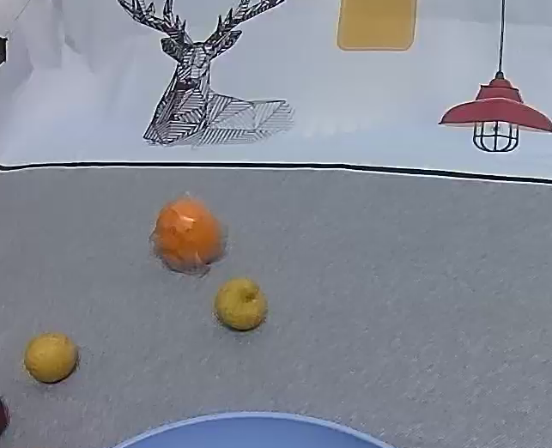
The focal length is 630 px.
The camera sees the point at [250, 2] at a depth of 50.3 cm.
Measured from the camera, the point at [548, 305] is 29.5 cm away.
The point at [391, 311] has a depth from the camera of 30.9 cm.
The distance between the camera and the point at [460, 271] comes out to 32.4 cm.
Depth-wise, the point at [76, 138] exceeds the point at [364, 202] by 12.4 cm.
The distance separating the point at [391, 311] and the point at [364, 202] is roughly 9.3 cm.
